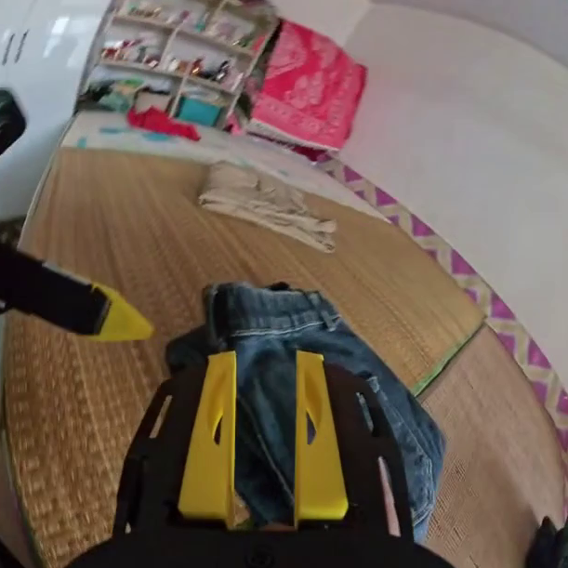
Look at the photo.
Query: Does the camera see the surface at (474, 236) from a shorter distance than the surface at (237, 215)? True or false?
Result: False
Query: Which is the more faraway one, the surface at (216, 135) or the surface at (151, 167)?
Result: The surface at (216, 135)
Query: Give me the direct distance from the surface at (151, 167) to the surface at (242, 152). (Unit: meters)
Result: About 0.96 m
Query: Check which of the surface at (242, 152) and the surface at (423, 156) is farther from the camera.
Result: The surface at (423, 156)
Query: What's the camera depth reading for the surface at (354, 211), in meters?
Result: About 1.74 m
Query: How distant is the surface at (354, 211) from the surface at (237, 215), in meters?
Result: About 1.17 m
